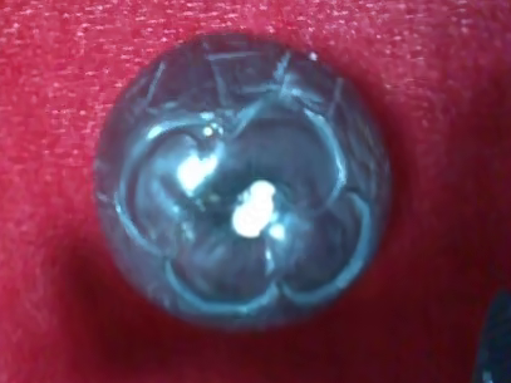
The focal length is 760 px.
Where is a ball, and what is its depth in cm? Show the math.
Position in the image: (241, 180)
Edge pixels: (98, 148), (383, 219)
Span in the image = sqrt((383 - 98)^2 + (219 - 148)^2) = 294 px
Actual span: about 5.6 cm
Depth = focal length * actual span / span in the image = 760 * 5.6 / 294 = 14.5 cm
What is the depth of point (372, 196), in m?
0.143
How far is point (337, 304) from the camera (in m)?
0.198
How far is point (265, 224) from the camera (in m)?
0.137
